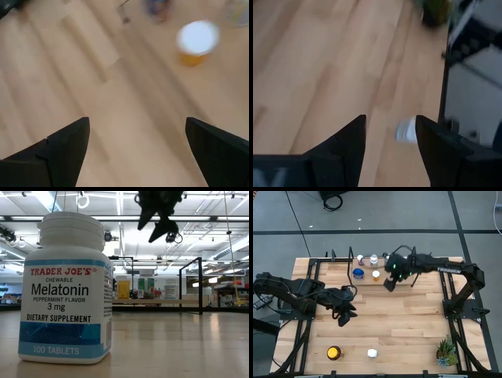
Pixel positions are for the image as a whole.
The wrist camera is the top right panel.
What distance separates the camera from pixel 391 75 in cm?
46.3

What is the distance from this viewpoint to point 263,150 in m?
0.305

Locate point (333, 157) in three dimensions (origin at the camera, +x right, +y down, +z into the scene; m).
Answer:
(-0.015, 0.021, 0.056)

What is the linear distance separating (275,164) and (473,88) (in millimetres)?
2138

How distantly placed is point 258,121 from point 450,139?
1.163ft

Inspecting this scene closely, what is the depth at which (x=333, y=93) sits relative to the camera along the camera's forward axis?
1.265 ft

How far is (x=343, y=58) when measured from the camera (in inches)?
16.54

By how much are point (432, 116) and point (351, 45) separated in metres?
0.296

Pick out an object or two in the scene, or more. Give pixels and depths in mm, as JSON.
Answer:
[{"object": "white bottle", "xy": [405, 129], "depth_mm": 376}]

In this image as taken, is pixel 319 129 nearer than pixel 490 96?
Yes

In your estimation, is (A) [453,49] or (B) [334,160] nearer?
(B) [334,160]

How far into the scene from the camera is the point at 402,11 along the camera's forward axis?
0.553m

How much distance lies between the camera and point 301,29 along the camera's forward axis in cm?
39.9

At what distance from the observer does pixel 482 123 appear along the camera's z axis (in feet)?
5.753

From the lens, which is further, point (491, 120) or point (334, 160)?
point (491, 120)

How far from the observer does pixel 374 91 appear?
16.81 inches

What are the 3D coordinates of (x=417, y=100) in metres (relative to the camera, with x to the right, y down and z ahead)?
(0.112, 0.018, 0.472)

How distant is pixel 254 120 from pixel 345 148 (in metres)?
0.334
